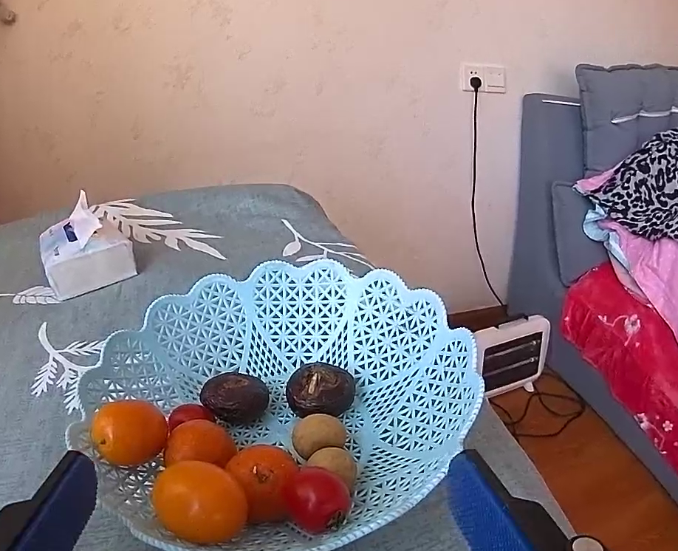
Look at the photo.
### Is the surface at 425,182 more in the foreground than the surface at 305,418? Return a boolean.
false

### More than 400 mm between the camera and the surface at 653,401? Return a boolean.
true

### Let me know the depth of the surface at 118,157. A rough figure will do.
The depth is 1125 mm.

